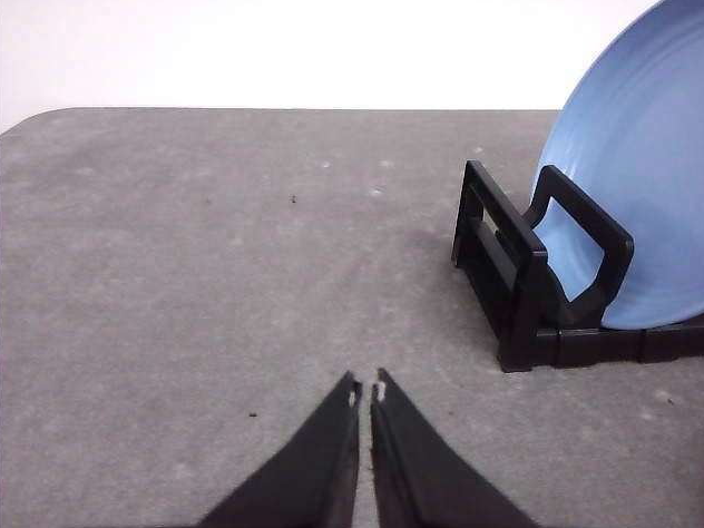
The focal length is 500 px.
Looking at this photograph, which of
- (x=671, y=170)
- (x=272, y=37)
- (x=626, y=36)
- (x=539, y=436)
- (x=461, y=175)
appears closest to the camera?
(x=539, y=436)

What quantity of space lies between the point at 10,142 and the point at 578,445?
0.63 meters

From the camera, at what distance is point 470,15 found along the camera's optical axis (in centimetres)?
63.7

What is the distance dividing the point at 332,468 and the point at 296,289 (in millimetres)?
267

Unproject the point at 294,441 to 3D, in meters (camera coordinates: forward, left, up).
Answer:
(0.089, 0.010, -0.031)

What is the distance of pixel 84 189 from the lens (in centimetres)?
47.0

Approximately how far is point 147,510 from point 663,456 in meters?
0.23

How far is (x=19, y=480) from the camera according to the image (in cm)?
22.5

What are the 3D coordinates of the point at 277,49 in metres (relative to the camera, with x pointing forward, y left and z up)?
(0.653, 0.095, 0.275)

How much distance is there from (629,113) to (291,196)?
0.909 feet

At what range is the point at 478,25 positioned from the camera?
2.114 ft

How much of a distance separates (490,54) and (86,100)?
0.54 metres

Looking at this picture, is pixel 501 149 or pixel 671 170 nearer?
pixel 671 170

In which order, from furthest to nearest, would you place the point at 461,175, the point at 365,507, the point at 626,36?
the point at 461,175 > the point at 626,36 > the point at 365,507

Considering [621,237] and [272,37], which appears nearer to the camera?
[621,237]

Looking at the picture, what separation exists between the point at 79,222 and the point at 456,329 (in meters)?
0.32

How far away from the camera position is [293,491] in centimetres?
7.5

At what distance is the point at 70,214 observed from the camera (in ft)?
1.42

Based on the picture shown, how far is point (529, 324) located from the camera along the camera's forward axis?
0.873ft

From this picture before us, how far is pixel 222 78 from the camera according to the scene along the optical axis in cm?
67.0

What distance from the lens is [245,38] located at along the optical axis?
64.5cm

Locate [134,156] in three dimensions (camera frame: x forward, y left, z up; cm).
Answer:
(54.1, 22.9, 11.3)
